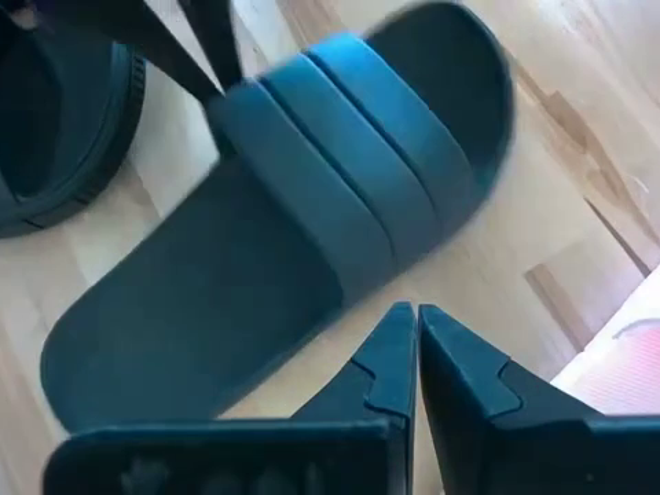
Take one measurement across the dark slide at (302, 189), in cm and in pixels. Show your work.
Real size ≈ 23.6 cm
Endpoints: (44, 388), (496, 41)
Size in pixels = sqrt((496 - 44)^2 + (388 - 41)^2) = 570 px
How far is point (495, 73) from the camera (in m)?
0.194
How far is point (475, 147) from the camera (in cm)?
18.1
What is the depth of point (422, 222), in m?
0.160
